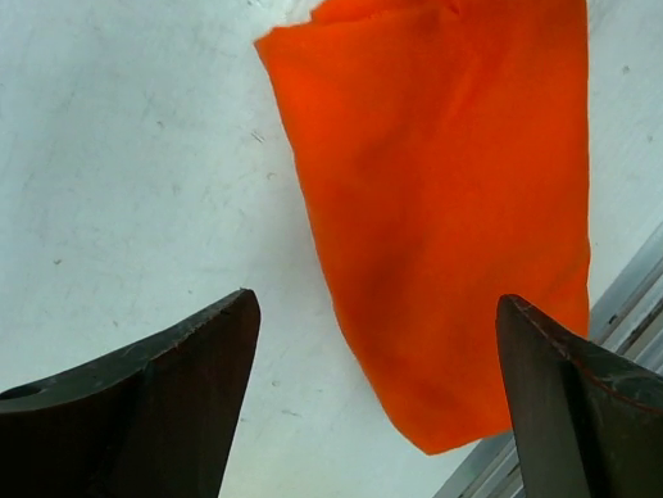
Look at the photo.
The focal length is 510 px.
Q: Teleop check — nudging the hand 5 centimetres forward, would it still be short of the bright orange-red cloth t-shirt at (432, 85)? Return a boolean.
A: True
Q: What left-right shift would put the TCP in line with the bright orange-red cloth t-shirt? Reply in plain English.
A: The arm's lateral step to align the jaws with the bright orange-red cloth t-shirt is 1.9 centimetres to the right.
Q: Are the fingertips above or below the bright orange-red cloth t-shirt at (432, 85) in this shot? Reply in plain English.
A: In the shot, the fingertips are below the bright orange-red cloth t-shirt at (432, 85).
